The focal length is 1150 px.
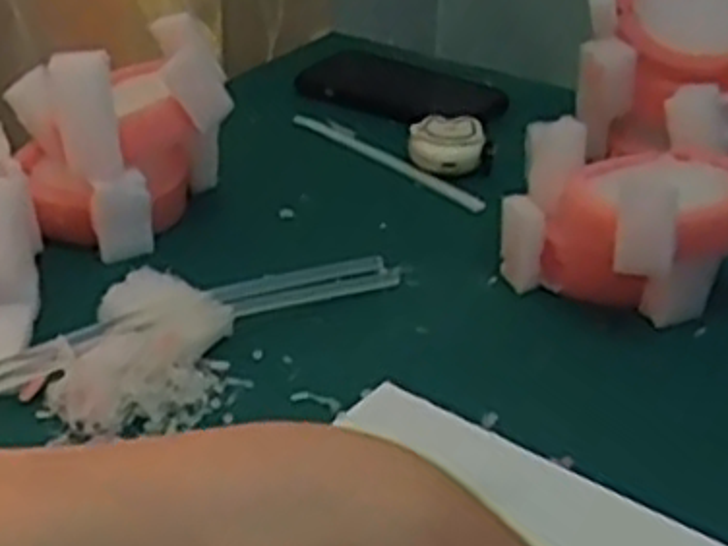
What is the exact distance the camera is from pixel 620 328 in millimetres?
608

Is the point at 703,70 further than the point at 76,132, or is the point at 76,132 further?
the point at 703,70

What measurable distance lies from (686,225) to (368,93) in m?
0.336

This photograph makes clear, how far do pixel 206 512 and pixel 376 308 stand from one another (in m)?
0.431

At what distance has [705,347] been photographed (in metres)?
0.605

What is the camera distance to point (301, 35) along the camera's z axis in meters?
1.039

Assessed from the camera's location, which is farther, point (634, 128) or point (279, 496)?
point (634, 128)

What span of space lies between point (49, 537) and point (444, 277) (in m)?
0.464

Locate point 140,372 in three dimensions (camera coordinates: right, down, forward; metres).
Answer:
(-0.101, 0.045, 0.521)

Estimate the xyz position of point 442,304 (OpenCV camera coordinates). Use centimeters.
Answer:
(4.3, 1.7, 62.1)

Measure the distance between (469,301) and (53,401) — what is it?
22.6cm

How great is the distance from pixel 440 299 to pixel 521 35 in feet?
2.245

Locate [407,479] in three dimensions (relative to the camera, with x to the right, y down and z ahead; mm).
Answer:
(7, 35, 195)

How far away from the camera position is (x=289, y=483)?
0.621 feet

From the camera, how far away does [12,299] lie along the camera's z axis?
0.571m

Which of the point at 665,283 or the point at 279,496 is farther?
the point at 665,283

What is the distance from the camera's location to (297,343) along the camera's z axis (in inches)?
22.74

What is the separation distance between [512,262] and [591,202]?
0.238 ft

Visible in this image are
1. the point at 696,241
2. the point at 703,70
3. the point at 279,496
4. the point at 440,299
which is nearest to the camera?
the point at 279,496

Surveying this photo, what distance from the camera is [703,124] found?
24.37 inches

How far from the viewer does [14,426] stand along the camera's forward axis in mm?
521

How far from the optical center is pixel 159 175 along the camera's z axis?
0.669 m

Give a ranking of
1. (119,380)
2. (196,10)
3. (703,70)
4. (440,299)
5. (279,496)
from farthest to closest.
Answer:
1. (196,10)
2. (703,70)
3. (440,299)
4. (119,380)
5. (279,496)
